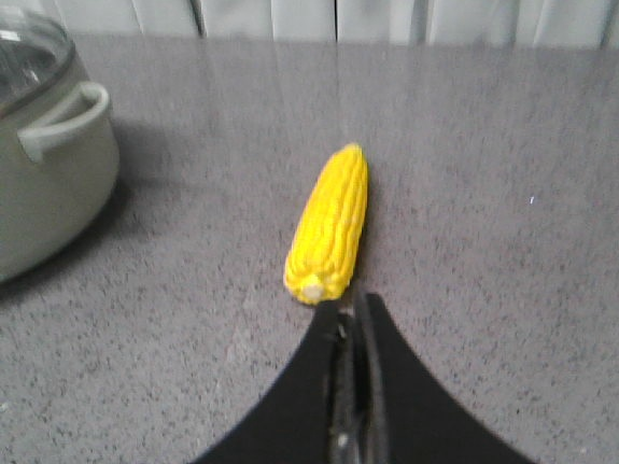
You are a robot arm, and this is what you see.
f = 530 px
Left of the end effector or right of it, where's the lid? -> left
left shift needed to align gripper with the pot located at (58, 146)? (yes/no) -> yes
The corn, left or right of the fingertips, and how much? -> left by 0.019 metres
In gripper-forward terms, how far away is the lid from the tips? -> 0.361 metres
How far ahead along the tool axis is the corn from the TCP? -> 0.218 metres
How far away does the pot sit from the point where this was shot? -> 0.372 metres
Looking through the wrist camera, do I go up or down to face the lid head-on? -> up
